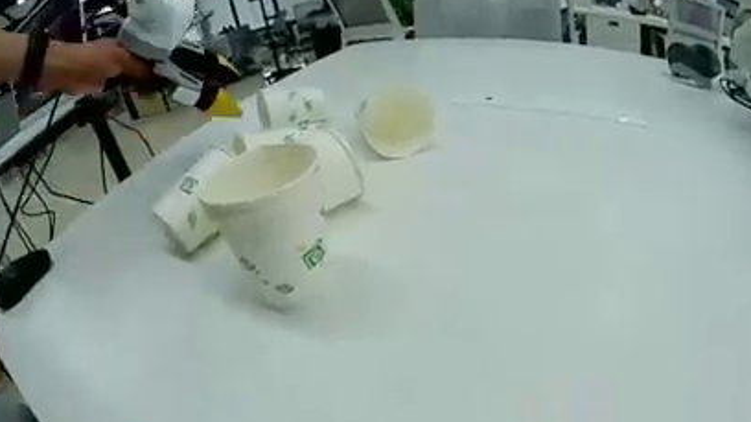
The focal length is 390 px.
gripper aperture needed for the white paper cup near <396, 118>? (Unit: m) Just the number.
0.077

